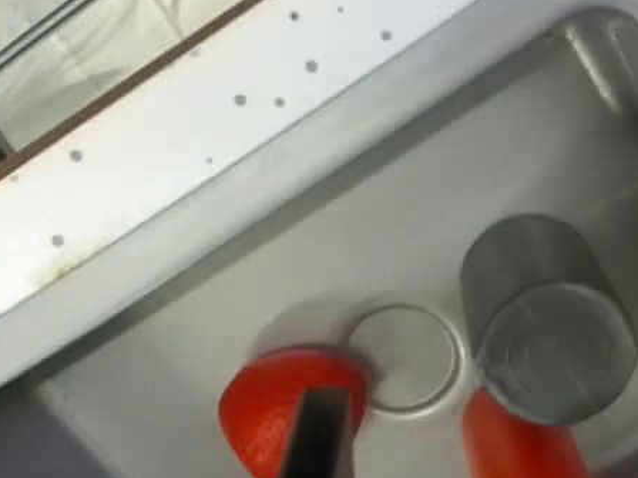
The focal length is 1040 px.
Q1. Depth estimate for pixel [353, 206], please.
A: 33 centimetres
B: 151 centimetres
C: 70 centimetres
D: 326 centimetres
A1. A

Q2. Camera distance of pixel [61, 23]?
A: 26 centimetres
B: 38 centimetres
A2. B

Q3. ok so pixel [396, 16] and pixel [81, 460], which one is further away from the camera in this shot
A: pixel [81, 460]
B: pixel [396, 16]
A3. A

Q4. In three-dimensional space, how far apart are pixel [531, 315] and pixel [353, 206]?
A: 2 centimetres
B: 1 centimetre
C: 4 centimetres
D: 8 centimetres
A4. D

